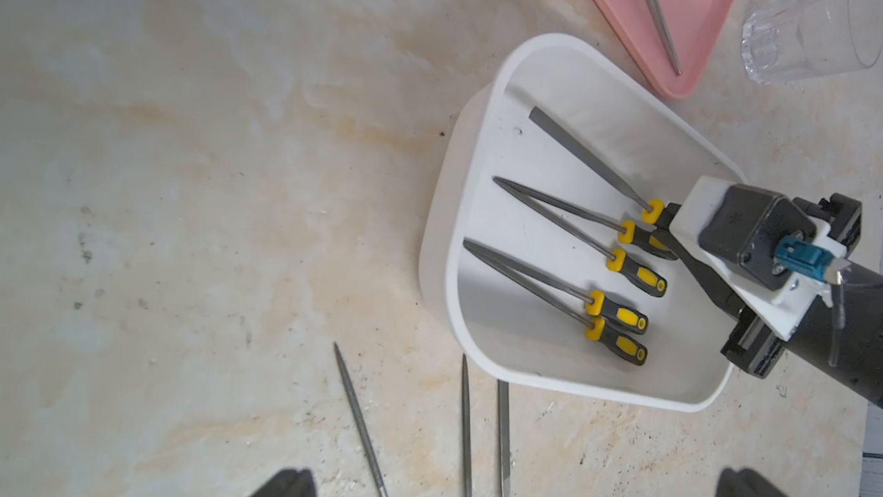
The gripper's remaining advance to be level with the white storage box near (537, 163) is 20.9 cm.
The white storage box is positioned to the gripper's right.
